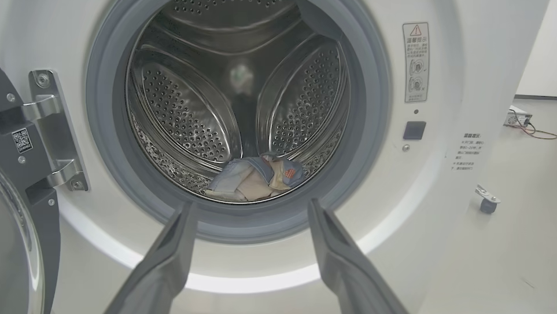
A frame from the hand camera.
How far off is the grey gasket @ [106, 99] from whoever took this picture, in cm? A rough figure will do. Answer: 25 cm
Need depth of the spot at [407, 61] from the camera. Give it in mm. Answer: 286 mm
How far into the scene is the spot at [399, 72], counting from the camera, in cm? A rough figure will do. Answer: 29 cm
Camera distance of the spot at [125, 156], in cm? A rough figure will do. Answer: 29 cm
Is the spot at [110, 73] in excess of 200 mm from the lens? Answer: yep
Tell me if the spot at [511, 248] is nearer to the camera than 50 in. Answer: yep
